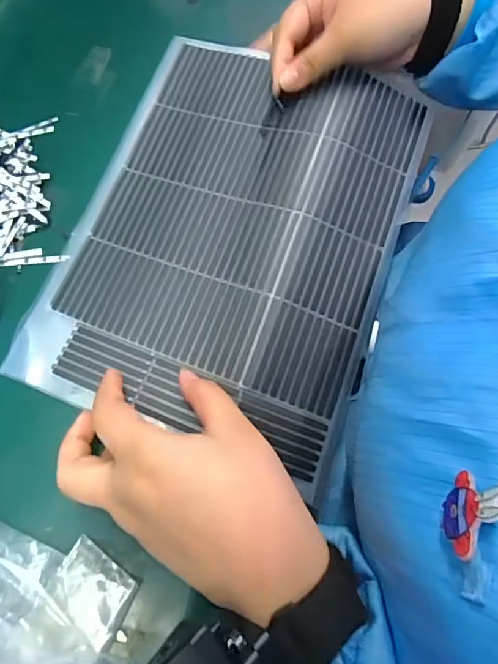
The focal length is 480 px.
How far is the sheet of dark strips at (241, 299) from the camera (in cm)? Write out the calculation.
Edges: (342, 73), (193, 431)
Real span ≈ 28.5 cm
Span in the image = √((342 - 193)² + (431 - 73)²) = 388 px
Distance from the camera = focal length × real span / span in the image = 480 × 28.5 / 388 = 35.3 cm
